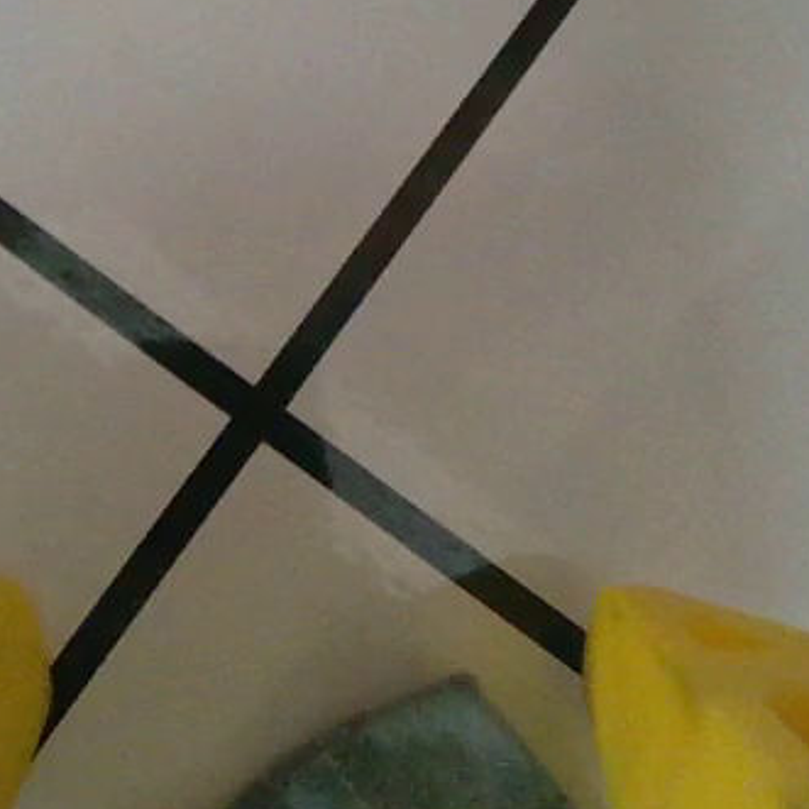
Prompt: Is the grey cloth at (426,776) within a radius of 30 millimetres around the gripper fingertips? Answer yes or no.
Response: Yes

